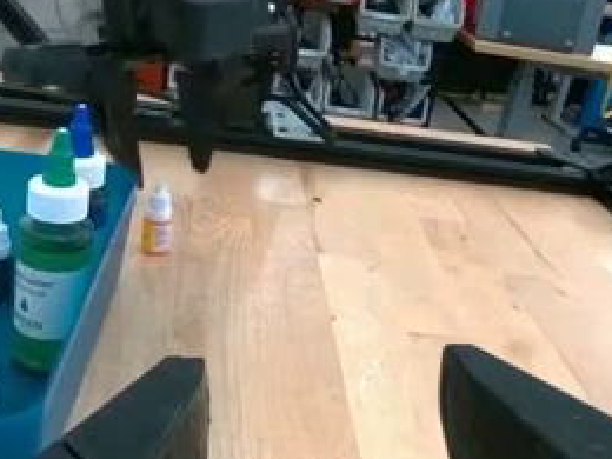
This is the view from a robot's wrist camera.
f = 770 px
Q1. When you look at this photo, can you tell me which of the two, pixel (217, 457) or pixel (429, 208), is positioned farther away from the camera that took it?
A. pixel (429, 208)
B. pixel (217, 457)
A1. A

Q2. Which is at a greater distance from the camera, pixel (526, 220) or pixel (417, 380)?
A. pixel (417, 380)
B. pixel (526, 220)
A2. B

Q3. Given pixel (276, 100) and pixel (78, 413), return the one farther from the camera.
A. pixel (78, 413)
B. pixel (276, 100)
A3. B

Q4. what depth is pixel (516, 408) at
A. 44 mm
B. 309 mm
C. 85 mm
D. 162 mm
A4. C

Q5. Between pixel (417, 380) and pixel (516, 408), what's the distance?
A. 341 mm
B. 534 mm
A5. A

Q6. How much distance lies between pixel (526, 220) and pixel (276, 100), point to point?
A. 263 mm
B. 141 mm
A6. A

